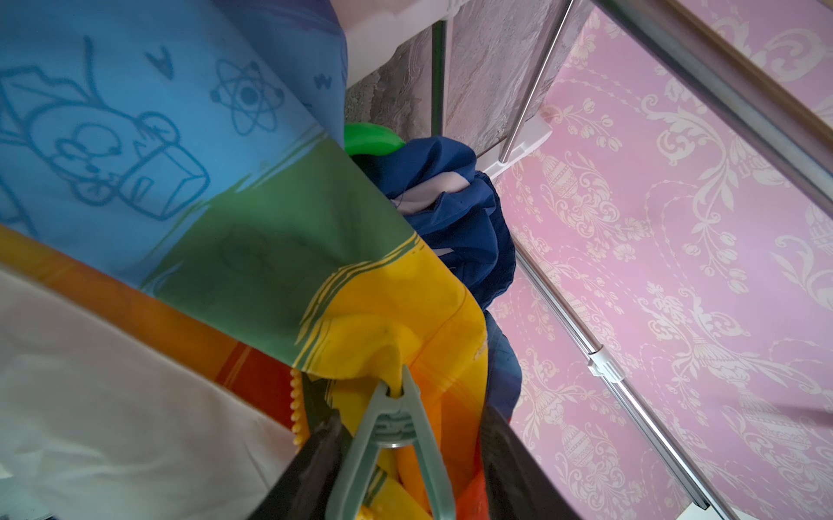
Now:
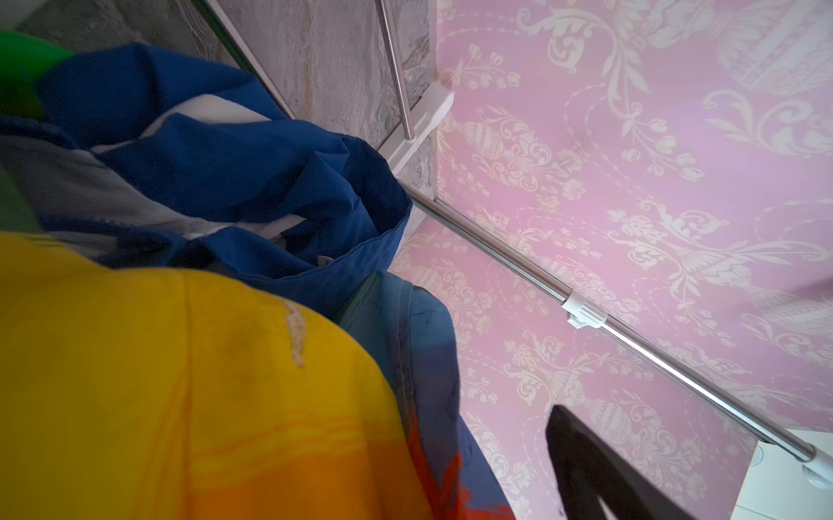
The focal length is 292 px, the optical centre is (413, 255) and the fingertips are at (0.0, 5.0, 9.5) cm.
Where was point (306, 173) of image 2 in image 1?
[471, 224]
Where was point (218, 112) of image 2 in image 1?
[454, 184]
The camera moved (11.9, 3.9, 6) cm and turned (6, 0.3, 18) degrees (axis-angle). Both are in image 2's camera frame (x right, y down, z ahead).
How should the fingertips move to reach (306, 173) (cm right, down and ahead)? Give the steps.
In image 1: (471, 224)
Lens distortion: small
With the camera's turn undone = (471, 224) rotated by (-6, -0.3, -18) degrees = (461, 238)
Parallax in x = 461 − 306 = 155 px
Pixels from centre = 461 − 413 = 48 px
Depth = (focal length × move right − pixels from centre × move ahead) / parallax = (292 × 11.9 − 48 × 6) / 155 = (3474.8 − 288) / 155 = 3186.8 / 155 = 20.6 cm
Right of the camera ≈ -7.5 cm
Down from the camera ≈ -5.4 cm
From the fingertips = (right, down, depth) − fingertips = (-7.5, -5.4, 20.6) − (0.0, 5.0, 9.5) = (-7.5, -10.4, 11.1) cm
Between the fingers? no
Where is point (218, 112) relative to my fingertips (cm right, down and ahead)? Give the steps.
In image 1: (454, 184)
Lens distortion: small
With the camera's turn undone = (454, 184) rotated by (-6, -0.3, -18) degrees = (433, 207)
Parallax in x = 433 − 218 = 215 px
Pixels from centre = 433 − 413 = 20 px
Depth = (focal length × move right − pixels from centre × move ahead) / parallax = (292 × 11.9 − 20 × 6) / 215 = (3474.8 − 120) / 215 = 3354.8 / 215 = 15.6 cm
Right of the camera ≈ -10.4 cm
Down from the camera ≈ -7.2 cm
From the fingertips = (right, down, depth) − fingertips = (-10.4, -7.2, 15.6) − (0.0, 5.0, 9.5) = (-10.4, -12.2, 6.1) cm
Between the fingers? no
